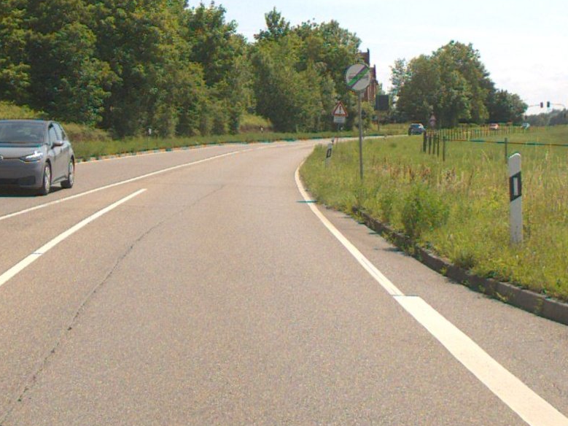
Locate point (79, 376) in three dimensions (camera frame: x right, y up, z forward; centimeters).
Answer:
(-127, -97, 732)

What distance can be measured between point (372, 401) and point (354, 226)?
39.3ft

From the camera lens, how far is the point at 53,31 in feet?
236

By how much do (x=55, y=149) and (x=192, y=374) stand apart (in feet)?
61.4

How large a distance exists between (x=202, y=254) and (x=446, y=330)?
18.0 feet

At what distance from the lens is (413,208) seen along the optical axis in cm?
1533

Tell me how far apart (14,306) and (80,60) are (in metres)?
58.3

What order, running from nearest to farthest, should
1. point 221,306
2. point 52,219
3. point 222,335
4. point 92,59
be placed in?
point 222,335 < point 221,306 < point 52,219 < point 92,59

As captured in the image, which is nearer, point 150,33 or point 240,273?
point 240,273

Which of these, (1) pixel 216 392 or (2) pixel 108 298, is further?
(2) pixel 108 298

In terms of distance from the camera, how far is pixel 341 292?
36.6ft

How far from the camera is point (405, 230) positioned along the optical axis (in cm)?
1587

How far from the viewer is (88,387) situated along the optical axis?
22.8 ft

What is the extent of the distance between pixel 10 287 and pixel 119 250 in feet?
11.6

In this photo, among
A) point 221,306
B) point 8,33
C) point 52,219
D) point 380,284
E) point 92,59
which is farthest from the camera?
point 92,59

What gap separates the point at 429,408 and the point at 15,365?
2677 millimetres

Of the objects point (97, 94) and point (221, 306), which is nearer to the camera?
point (221, 306)

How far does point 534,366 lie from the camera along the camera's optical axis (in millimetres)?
8119

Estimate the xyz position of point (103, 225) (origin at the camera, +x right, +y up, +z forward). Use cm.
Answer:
(-275, -19, 1782)

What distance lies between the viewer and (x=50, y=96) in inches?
2762

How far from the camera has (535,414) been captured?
6625 mm

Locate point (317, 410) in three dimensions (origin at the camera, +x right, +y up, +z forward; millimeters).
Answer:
(179, -1032, 6621)

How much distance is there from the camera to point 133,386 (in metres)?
7.01
